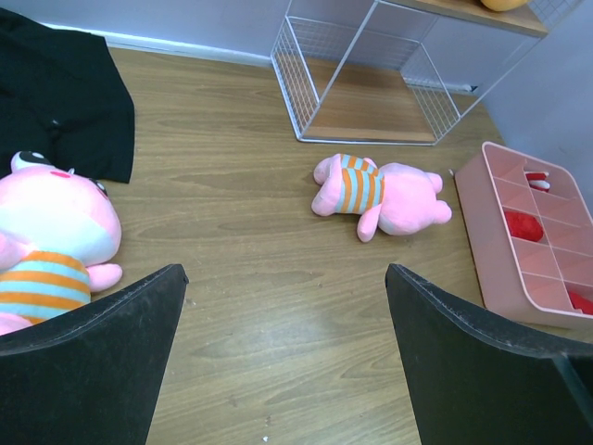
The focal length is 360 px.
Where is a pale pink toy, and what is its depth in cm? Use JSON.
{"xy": [50, 232], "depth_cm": 31.5}
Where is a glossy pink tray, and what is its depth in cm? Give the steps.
Pixel: (482, 198)
Edge pixels: (511, 149), (553, 327)
Size in pixels = sqrt((553 - 511)^2 + (327 - 149)^2) = 183 px
True size ≈ 31.5 cm
Depth = focal length * true size / size in pixels = 360 * 31.5 / 183 = 62.0 cm
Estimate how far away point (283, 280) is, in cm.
46.5
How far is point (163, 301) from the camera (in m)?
0.129
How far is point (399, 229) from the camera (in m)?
0.520
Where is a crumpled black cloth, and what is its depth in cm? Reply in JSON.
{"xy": [64, 102], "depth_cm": 44.9}
